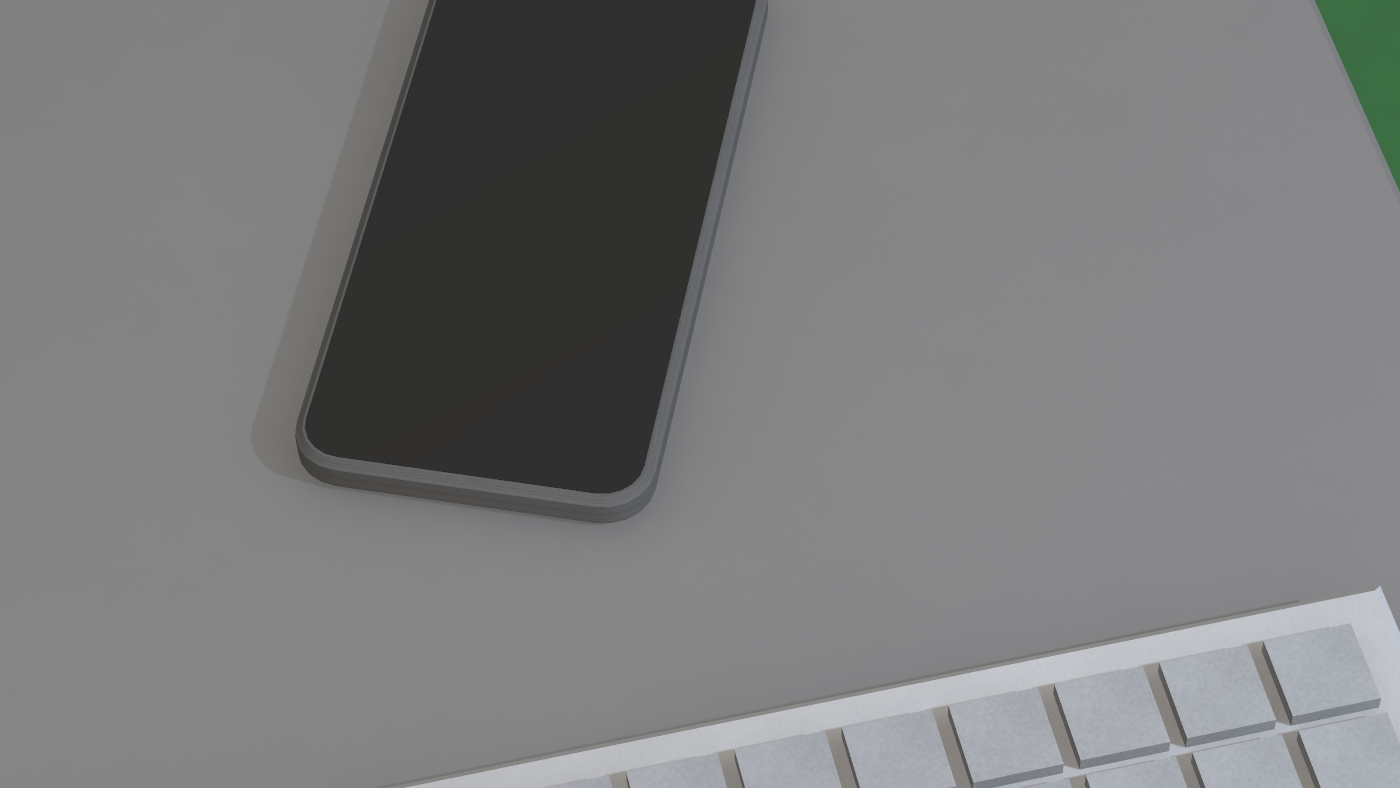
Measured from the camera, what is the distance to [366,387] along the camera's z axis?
0.693 meters

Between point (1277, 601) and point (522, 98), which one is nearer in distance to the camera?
point (1277, 601)

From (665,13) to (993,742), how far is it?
19.0 centimetres

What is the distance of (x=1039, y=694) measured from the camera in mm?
639

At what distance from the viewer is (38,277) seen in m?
0.721

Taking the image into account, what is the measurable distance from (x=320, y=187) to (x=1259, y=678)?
0.216m

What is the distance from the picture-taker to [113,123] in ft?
2.446

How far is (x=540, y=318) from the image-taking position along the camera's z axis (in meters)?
0.703

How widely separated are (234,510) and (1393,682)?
21.4cm

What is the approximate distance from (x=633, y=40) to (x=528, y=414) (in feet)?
0.317

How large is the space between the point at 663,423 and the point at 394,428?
0.164 ft

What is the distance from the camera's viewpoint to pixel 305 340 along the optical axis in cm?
71.1

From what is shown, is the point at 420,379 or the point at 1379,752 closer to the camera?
the point at 1379,752

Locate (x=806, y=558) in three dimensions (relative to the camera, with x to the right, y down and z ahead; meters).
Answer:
(0.020, 0.030, 0.678)

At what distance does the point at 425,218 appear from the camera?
718mm

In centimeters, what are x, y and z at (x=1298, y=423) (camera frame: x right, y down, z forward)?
(11.3, 0.6, 69.5)

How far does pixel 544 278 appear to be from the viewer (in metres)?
0.709

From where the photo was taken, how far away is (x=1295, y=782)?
628mm

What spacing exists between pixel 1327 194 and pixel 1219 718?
0.138m

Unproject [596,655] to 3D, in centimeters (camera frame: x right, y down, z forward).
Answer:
(-1.9, 4.7, 66.6)
